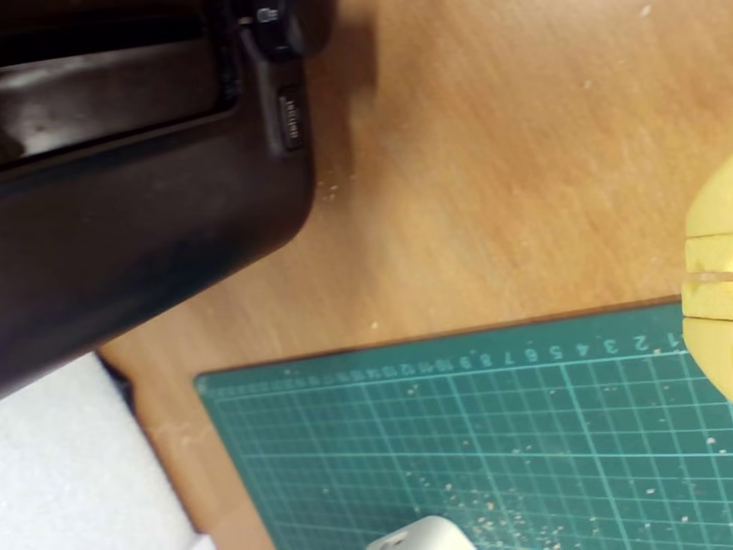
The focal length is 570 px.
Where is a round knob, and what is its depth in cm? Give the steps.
Location: (284, 43)
Opposite edges: (253, 30), (330, 30)
Span in pixels = 330 - 253 = 77 px
Real span ≈ 3.5 cm
Distance from the camera = focal length * real span / span in pixels = 570 * 3.5 / 77 = 25.9 cm
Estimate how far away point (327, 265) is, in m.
0.38
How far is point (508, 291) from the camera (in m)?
0.31
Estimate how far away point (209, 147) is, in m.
0.24
